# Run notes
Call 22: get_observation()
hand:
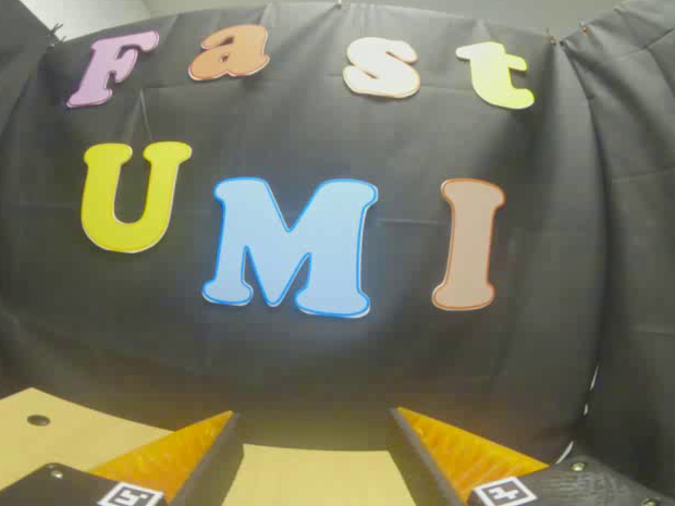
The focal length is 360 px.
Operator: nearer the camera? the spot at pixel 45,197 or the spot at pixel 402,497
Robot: the spot at pixel 402,497
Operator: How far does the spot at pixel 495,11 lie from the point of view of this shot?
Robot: 1138 mm
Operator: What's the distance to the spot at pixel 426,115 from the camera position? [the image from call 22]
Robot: 724 mm
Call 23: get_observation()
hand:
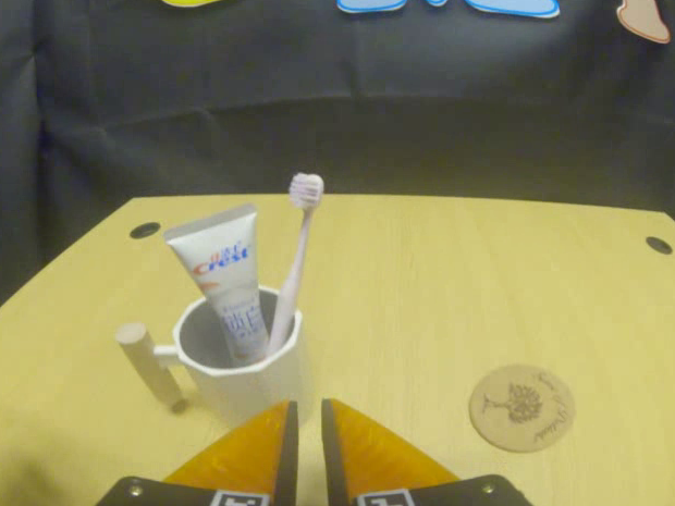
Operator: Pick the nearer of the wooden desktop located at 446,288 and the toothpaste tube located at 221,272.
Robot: the toothpaste tube
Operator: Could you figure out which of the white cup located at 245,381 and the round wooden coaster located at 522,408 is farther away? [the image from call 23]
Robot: the round wooden coaster
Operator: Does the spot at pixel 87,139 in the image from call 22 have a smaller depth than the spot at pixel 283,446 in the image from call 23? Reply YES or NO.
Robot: NO
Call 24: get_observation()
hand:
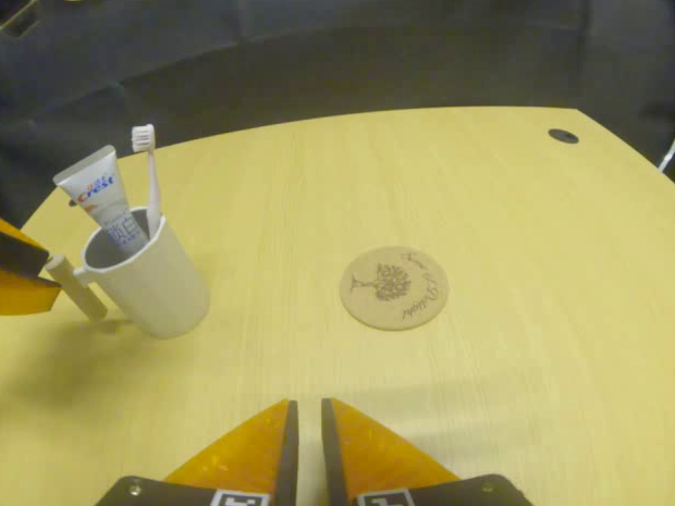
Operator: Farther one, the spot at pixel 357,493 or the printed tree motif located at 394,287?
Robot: the printed tree motif located at 394,287
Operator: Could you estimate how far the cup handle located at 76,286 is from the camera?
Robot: 225 mm
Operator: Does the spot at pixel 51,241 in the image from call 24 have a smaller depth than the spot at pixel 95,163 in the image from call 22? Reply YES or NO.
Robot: YES
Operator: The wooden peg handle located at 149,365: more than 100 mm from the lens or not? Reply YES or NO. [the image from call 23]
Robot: YES
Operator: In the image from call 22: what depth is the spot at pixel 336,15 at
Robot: 760 mm
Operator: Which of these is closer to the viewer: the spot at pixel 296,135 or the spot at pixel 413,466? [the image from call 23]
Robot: the spot at pixel 413,466
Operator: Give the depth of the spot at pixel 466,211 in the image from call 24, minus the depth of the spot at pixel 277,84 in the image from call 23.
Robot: -151 mm
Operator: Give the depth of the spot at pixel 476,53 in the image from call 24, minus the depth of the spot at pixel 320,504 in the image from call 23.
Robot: 325 mm
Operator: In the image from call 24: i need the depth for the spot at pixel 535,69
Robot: 494 mm
